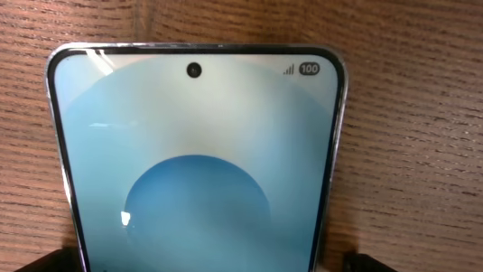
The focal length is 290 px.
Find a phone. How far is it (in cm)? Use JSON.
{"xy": [199, 125], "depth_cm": 7.3}
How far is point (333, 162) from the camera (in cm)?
7.9
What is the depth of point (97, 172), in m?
0.08
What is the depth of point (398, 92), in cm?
7.8
